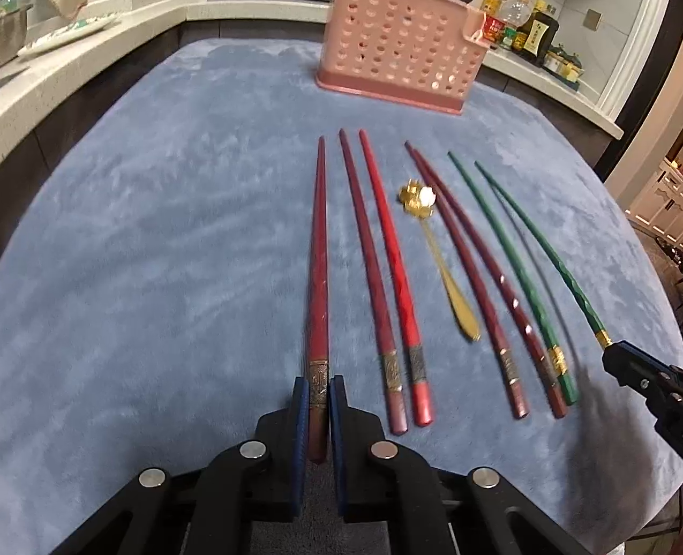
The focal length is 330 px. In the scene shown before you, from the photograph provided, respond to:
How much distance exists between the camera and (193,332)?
0.144 meters

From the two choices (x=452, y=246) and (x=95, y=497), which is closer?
(x=95, y=497)

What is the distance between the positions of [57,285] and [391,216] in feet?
0.713

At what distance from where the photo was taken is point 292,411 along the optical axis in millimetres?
97

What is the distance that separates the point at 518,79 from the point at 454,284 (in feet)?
2.667

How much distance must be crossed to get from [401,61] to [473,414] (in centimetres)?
34.3

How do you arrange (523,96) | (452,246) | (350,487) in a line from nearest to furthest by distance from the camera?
(350,487) < (452,246) < (523,96)

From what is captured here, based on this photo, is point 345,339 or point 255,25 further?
point 255,25

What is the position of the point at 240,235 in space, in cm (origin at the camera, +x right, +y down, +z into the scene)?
(-5.8, -2.5, 18.3)

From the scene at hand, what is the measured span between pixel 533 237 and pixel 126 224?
0.306 meters

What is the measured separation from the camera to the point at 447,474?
0.229ft

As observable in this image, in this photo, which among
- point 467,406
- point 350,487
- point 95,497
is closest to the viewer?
point 350,487

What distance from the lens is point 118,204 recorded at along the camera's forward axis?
0.593ft

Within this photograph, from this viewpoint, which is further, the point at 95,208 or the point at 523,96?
the point at 523,96

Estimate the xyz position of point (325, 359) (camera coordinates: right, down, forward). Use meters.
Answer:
(-0.007, 0.037, 0.145)

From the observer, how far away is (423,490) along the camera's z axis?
6.1 centimetres

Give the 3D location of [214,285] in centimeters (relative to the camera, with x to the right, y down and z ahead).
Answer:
(-6.5, 0.4, 16.1)

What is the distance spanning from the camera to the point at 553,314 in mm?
201

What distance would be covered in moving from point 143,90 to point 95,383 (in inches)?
13.11

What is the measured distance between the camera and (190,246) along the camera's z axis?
0.563 feet

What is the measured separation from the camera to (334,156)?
247 millimetres

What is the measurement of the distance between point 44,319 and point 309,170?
0.201 meters

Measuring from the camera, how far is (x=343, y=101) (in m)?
0.316
